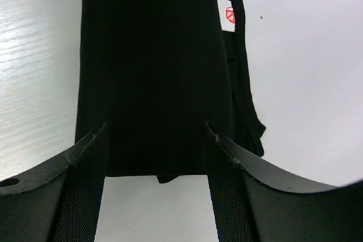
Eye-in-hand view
how far forward must the claw go to be level with the black shirt at x=152, y=49
Options: 0.111 metres | 0.058 metres | 0.030 metres | 0.212 metres
0.058 metres
Is the label at x=229, y=12 to the gripper's left or to its right?
Options: right | left
right
Forward gap along the gripper's axis between gripper tips and the label at x=229, y=12?
Options: 0.076 metres | 0.133 metres | 0.231 metres | 0.044 metres
0.133 metres
